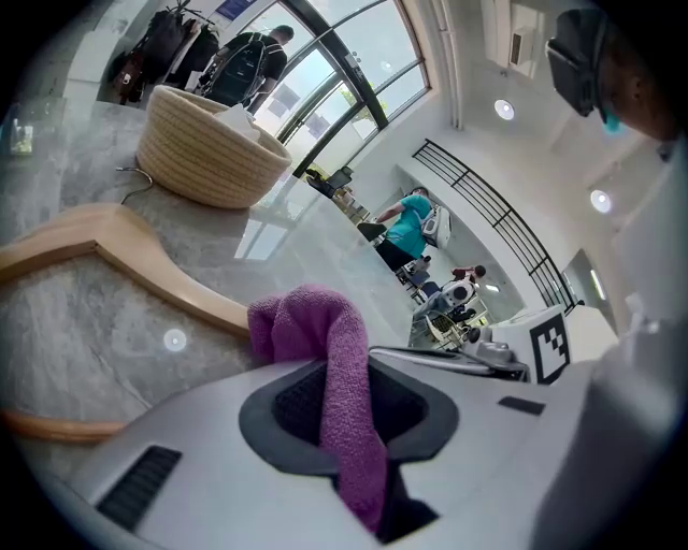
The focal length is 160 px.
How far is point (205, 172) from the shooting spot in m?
0.114

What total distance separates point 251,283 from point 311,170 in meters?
3.810

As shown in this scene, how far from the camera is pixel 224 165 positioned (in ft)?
0.387

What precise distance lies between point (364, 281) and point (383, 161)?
4.743 meters

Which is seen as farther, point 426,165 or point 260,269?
point 426,165

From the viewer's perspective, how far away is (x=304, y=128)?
246.4 cm

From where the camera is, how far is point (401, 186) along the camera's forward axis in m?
5.040

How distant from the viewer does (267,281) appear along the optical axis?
6.40 inches

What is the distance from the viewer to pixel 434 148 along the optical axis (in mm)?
3670

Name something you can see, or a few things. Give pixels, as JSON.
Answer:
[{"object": "purple cloth", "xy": [342, 396]}, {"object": "woven basket", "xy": [210, 145]}, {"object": "wooden hanger", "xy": [129, 252]}, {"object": "marble table", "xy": [86, 333]}]

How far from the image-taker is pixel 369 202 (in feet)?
16.139

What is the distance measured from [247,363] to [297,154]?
12.760 ft

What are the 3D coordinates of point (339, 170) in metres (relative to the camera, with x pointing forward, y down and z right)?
(3.063, -2.215, -0.082)

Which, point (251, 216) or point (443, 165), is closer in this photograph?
point (251, 216)

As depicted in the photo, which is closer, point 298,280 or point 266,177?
point 266,177

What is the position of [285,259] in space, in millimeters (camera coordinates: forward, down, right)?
(211, -22, -77)

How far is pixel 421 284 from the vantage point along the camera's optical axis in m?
3.820

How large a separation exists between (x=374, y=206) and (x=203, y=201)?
572.9 centimetres
